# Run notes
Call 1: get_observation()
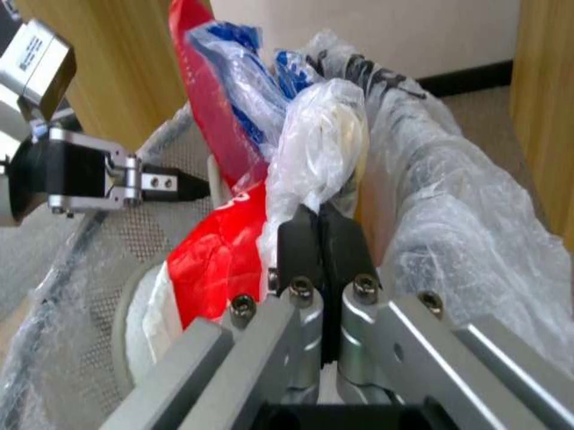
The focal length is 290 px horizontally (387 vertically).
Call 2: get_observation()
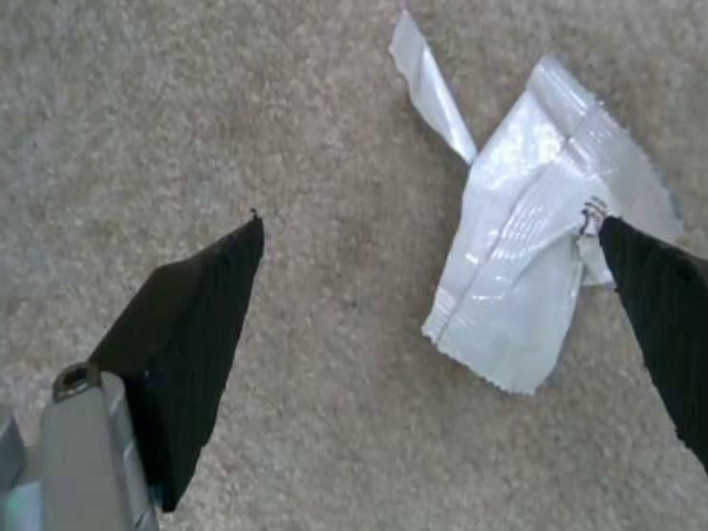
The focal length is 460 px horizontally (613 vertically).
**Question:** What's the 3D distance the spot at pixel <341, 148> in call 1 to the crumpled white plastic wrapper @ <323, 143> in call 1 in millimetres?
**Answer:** 9 millimeters

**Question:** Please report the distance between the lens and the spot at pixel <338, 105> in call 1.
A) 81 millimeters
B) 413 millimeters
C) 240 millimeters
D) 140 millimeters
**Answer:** D

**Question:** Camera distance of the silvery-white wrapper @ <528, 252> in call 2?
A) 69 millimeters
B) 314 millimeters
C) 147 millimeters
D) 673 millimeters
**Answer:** C

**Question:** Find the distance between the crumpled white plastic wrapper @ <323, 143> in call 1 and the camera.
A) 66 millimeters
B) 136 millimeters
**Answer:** B

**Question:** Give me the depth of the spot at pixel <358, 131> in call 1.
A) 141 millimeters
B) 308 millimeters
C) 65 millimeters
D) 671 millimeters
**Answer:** A

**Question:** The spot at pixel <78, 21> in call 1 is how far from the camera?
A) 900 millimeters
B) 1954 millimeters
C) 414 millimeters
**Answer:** C

